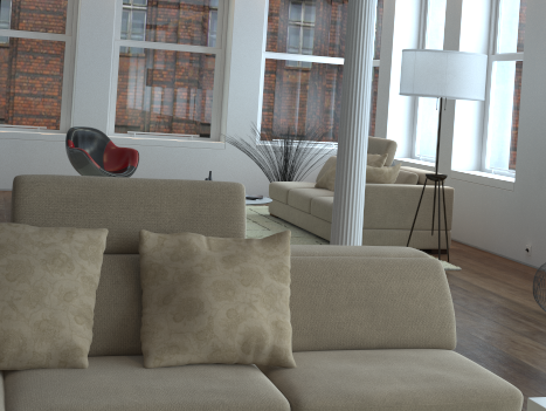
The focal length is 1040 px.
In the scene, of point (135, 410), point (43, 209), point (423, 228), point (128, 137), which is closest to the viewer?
point (135, 410)

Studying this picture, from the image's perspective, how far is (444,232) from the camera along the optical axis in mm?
9014

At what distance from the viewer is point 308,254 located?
3889mm

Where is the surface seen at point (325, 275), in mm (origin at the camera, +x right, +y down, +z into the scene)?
(191, 251, 3764)

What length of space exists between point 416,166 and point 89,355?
25.9 feet

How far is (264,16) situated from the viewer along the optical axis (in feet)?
42.6

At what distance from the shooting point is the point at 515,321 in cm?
629

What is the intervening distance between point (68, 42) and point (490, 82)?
5.36m

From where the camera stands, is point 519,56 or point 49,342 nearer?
point 49,342

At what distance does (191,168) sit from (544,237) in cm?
565

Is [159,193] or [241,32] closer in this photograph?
[159,193]

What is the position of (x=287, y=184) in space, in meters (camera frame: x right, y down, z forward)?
(0.15, -0.22, 10.82)

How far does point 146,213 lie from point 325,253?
27.2 inches

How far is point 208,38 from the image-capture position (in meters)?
13.2

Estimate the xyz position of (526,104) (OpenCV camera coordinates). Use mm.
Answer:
(2175, -857, 8715)

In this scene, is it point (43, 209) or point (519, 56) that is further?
point (519, 56)

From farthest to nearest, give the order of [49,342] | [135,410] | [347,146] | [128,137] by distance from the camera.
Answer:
[128,137] > [347,146] > [49,342] > [135,410]

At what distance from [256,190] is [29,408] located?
1028cm

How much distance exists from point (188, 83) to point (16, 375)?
1012 cm

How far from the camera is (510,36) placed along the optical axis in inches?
386

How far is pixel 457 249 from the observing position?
9.39m

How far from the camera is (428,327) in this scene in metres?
3.79

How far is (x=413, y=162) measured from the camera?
11.2 meters
